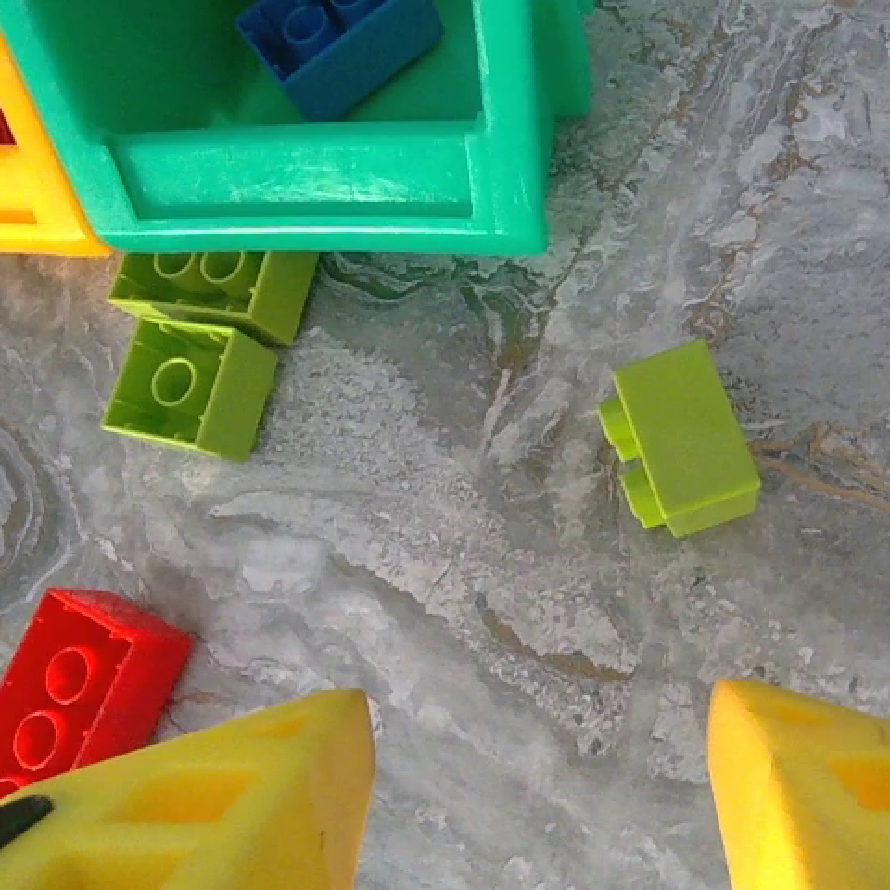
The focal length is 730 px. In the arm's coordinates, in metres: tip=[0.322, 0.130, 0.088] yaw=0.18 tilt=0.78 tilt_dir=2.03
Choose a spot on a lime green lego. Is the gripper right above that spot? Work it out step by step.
Lime green lego: at (681, 438)
Going straight down, the gripper lands at: (625, 699)
Gap right in the picture ≈ 0.019 m
Gap up in the picture ≈ 0.047 m
Picture right, in the arm's axes = (cos(yaw), sin(yaw)) = (cos(0.18), sin(0.18)) = (0.984, 0.179)
Picture up, in the arm's axes = (-sin(yaw), cos(yaw)) = (-0.179, 0.984)
Move = gap right * picture right + gap up * picture up = 0.019 * (0.984, 0.179) + 0.047 * (-0.179, 0.984) = (0.010, 0.050) m
Target = tip + move = (0.322, 0.130) + (0.010, 0.050) = (0.332, 0.180) m
Distance to move = sqrt(0.010^2 + 0.050^2) = 0.051 m
Lined up (within 0.02 m)? 0.051 >= 0.02, so no
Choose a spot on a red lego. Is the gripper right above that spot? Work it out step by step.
Red lego: at (58, 696)
Going straight down, the gripper lands at: (625, 699)
Gap right in the picture ≈ -0.131 m
Gap up in the picture ≈ 0.001 m
Picture right, in the arm's axes = (cos(yaw), sin(yaw)) = (cos(0.18), sin(0.18)) = (0.984, 0.179)
Picture up, in the arm's axes = (-sin(yaw), cos(yaw)) = (-0.179, 0.984)
Move = gap right * picture right + gap up * picture up = -0.131 * (0.984, 0.179) + 0.001 * (-0.179, 0.984) = (-0.129, -0.022) m
Target = tip + move = (0.322, 0.130) + (-0.129, -0.022) = (0.193, 0.108) m
Distance to move = sqrt((-0.129)^2 + (-0.022)^2) = 0.131 m
Lined up (within 0.02 m)? 0.131 >= 0.02, so no
